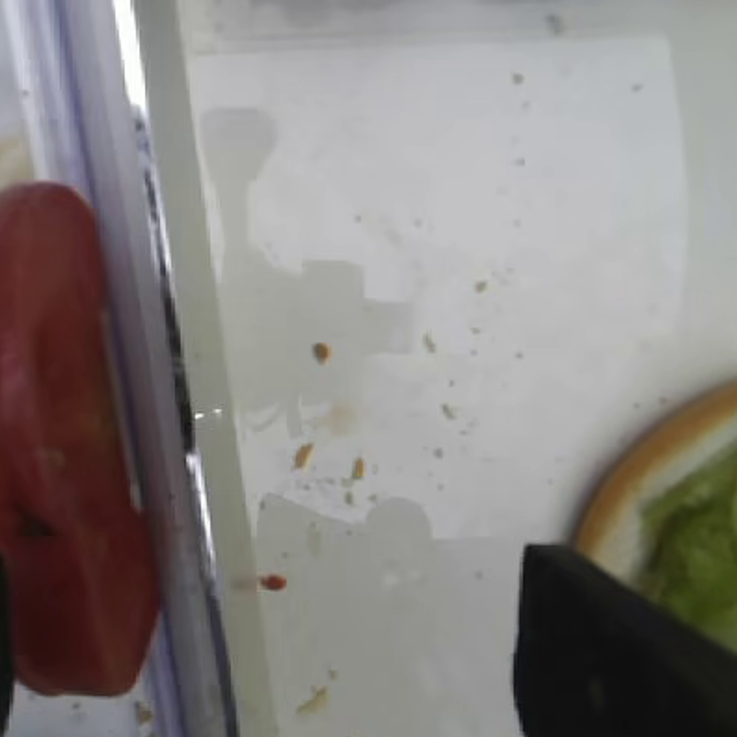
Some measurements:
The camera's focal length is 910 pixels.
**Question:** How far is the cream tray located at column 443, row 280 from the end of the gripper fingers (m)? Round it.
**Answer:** 0.10

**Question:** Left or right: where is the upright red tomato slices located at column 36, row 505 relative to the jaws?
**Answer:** left

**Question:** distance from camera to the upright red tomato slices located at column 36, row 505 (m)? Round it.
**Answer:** 0.14

